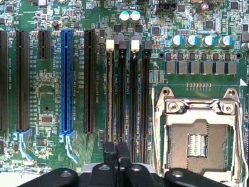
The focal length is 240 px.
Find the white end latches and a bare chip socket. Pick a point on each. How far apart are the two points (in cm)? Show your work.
White end latches: at (110, 45), depth ≈ 19.7 cm
Bare chip socket: at (199, 139), depth ≈ 20.8 cm
Gap in the image plane ≈ 11.2 cm
Depth gap = 20.8 - 19.7 = 1.1 cm
Total distance = √(gap in the image plane² + depth gap²) = √(11.2² + 1.1²) = 11.3 cm
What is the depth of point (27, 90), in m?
0.219
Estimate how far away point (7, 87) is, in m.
0.219
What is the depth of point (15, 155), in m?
0.223
